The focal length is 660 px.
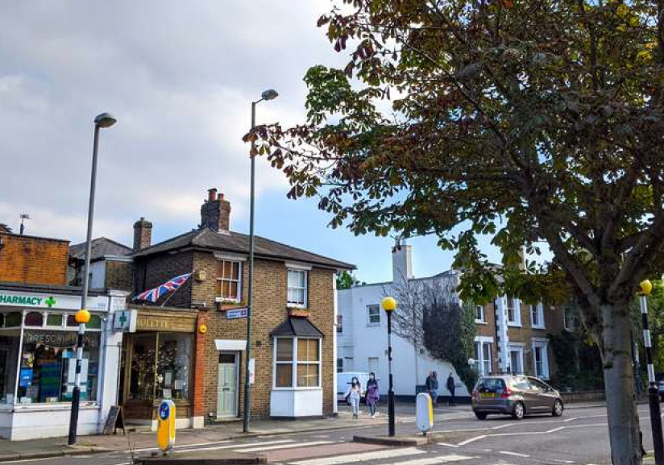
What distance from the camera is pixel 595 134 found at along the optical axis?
6.74m

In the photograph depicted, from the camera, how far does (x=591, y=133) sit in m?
6.70

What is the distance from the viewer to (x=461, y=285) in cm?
924

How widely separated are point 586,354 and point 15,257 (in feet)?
115

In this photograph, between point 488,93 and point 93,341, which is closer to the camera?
point 488,93

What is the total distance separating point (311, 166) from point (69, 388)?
44.5ft

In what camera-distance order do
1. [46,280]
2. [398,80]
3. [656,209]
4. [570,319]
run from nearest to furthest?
1. [656,209]
2. [398,80]
3. [46,280]
4. [570,319]

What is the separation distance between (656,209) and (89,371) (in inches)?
666

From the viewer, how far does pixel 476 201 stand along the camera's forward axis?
886cm

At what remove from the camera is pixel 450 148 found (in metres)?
8.47

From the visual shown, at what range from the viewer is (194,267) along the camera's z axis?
76.0 feet

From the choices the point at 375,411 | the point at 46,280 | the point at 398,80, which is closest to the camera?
the point at 398,80

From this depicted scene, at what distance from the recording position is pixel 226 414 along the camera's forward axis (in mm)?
23476

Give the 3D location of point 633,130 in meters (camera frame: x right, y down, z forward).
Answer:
(2.96, -1.01, 6.56)

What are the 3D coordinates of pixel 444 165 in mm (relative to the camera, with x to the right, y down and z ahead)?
(1411, -841, 8349)

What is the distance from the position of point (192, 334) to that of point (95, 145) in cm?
768

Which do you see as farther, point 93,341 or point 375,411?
point 375,411

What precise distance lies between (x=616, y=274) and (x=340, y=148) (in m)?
3.74

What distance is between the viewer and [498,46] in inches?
280

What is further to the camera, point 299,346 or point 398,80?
point 299,346

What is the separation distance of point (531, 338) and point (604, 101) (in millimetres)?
37021

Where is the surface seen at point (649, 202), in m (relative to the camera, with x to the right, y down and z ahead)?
(4.37, -0.41, 9.23)

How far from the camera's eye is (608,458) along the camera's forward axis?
46.4 ft
